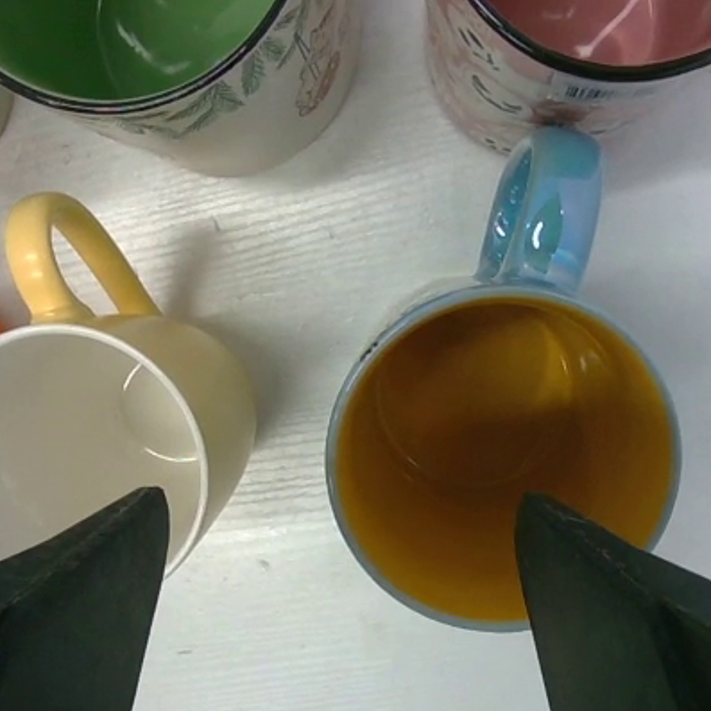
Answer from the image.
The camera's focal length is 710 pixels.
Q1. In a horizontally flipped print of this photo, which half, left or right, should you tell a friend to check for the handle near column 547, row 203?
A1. left

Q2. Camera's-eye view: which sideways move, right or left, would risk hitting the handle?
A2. right

